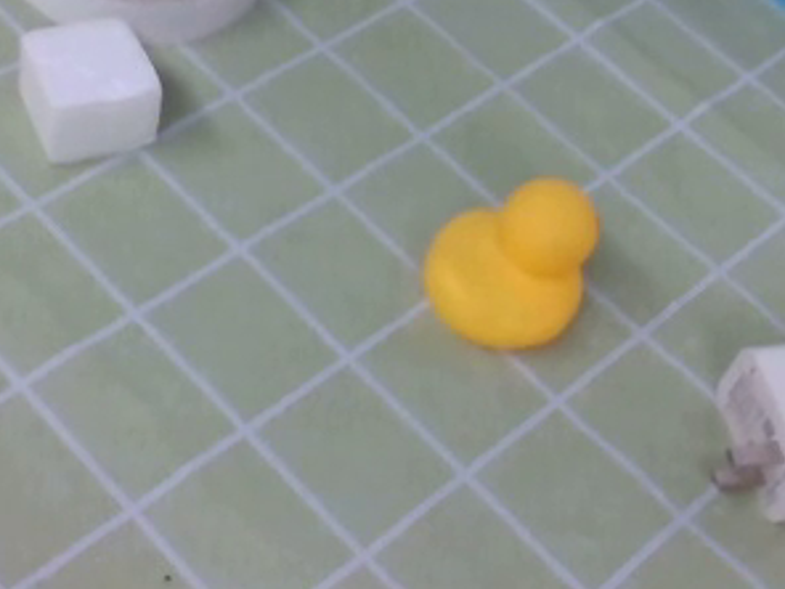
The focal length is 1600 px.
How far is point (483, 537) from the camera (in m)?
0.43
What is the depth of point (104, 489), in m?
0.42
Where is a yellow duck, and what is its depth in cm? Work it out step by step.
Pixel: (505, 269)
Edges: (436, 309), (598, 235)
Apparent size = sqrt((598 - 436)^2 + (309 - 235)^2) = 178 px
Physical size: about 5.1 cm
Depth = focal length * physical size / apparent size = 1600 * 5.1 / 178 = 45.8 cm
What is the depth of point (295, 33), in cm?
54.0
